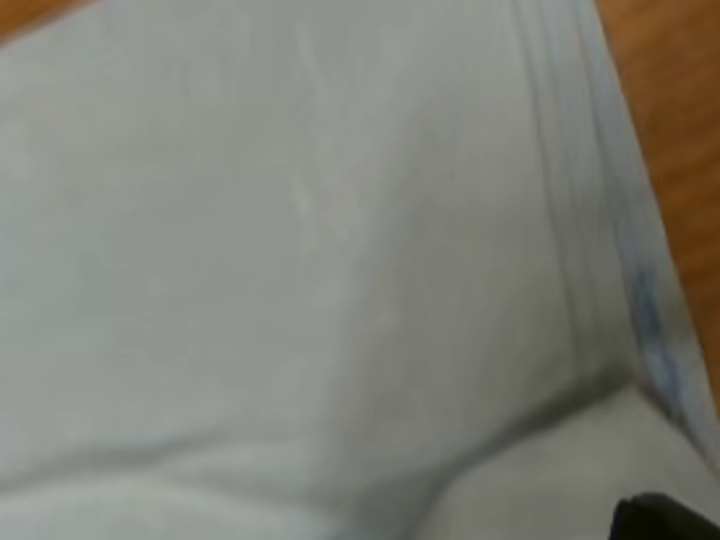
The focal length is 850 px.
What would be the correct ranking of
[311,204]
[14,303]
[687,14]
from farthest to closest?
[14,303] → [311,204] → [687,14]

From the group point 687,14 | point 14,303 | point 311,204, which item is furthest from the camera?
point 14,303

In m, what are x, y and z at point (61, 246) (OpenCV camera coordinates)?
(-0.100, -0.008, 0.274)

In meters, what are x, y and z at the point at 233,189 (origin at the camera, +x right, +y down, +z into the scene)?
(-0.040, -0.025, 0.261)

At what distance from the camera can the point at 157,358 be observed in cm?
27.4

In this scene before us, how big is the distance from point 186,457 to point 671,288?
6.22 inches

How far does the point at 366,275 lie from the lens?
259mm

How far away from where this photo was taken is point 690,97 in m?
0.24

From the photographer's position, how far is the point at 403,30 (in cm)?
24.5

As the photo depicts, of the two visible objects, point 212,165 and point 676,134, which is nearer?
point 676,134

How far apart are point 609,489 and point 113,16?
0.681 feet

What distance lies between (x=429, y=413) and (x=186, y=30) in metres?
0.14

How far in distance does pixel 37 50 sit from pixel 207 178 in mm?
71

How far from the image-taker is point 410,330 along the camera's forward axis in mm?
259

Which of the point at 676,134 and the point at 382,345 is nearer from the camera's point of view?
the point at 676,134

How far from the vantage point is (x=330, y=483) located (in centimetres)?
27.2

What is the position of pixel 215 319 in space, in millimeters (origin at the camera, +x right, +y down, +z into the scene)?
(-47, 16, 269)

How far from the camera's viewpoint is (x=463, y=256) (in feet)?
0.83

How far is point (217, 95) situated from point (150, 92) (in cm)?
2.3

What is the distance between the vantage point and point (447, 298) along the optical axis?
256 millimetres

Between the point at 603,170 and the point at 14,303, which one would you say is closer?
the point at 603,170

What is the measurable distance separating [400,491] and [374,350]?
45mm

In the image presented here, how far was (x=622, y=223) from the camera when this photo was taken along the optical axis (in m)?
0.24
